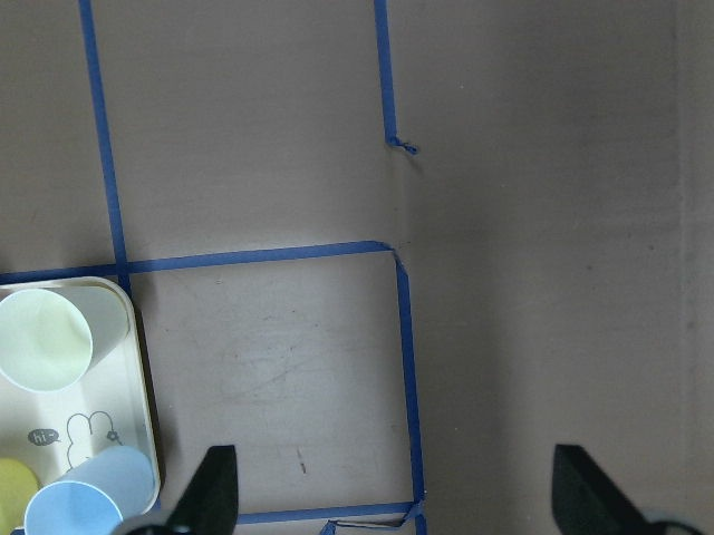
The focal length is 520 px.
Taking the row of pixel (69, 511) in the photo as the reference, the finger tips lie above it.
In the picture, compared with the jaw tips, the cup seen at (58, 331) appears higher.
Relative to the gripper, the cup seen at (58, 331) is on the left.
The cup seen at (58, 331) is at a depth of 44.6 cm.
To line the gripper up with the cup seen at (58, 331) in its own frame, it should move 27.4 cm to the left and 2.6 cm down.
